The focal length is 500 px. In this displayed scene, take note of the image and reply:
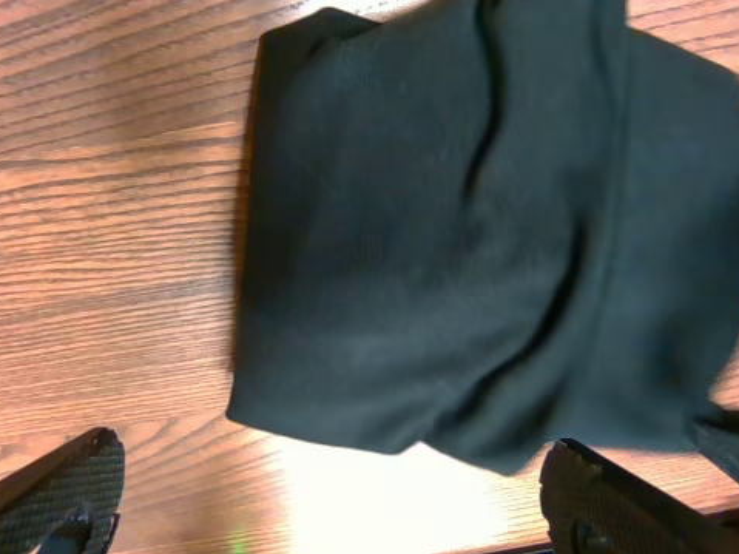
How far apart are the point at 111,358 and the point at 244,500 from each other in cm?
14.4

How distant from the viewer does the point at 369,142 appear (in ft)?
0.701

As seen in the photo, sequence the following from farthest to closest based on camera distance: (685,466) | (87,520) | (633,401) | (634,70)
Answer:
(685,466) > (633,401) > (634,70) > (87,520)

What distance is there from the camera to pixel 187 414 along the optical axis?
290 mm

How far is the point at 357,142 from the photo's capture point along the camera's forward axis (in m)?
0.213

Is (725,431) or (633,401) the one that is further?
(633,401)

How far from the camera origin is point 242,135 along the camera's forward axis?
0.698 feet

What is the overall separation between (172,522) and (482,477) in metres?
0.221

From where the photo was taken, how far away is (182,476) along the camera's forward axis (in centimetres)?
31.7

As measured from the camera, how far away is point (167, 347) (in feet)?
0.864

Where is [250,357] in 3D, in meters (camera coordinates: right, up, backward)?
(-0.060, -0.040, -0.248)

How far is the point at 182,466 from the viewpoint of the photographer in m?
0.313

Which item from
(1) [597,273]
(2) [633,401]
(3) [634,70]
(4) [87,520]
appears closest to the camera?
(4) [87,520]

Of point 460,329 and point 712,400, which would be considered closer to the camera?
point 460,329

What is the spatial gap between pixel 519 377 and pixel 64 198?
0.241 metres

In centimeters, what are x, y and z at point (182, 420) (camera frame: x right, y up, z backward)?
(-11.2, -8.6, -29.2)

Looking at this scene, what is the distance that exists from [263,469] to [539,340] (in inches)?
7.59

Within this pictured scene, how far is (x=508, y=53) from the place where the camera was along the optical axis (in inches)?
8.14

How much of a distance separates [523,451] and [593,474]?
239 millimetres

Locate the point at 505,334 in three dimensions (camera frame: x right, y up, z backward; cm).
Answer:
(6.8, -2.9, -25.9)

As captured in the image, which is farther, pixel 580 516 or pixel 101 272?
pixel 101 272

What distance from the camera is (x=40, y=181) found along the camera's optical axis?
0.208 meters

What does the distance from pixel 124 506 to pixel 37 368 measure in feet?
0.413
